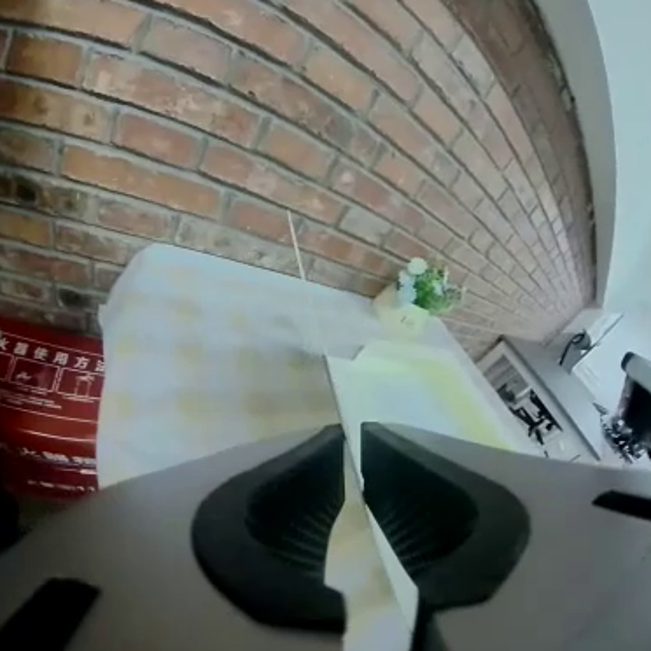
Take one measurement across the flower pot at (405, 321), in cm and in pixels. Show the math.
Actual size ~ 13.0 cm
Edges: (376, 296), (421, 331)
Size in the image = sqrt((421 - 376)**2 + (331 - 296)**2) = 57 px
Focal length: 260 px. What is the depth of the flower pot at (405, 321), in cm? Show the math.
Distance = focal length * actual size / size in the image = 260 * 13.0 / 57 = 59.3 cm
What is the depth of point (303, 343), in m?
0.39
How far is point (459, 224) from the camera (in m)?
0.58
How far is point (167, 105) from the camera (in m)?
0.24
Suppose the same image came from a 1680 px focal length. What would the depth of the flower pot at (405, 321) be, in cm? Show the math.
Distance = focal length * actual size / size in the image = 1680 * 13.0 / 57 = 383.2 cm
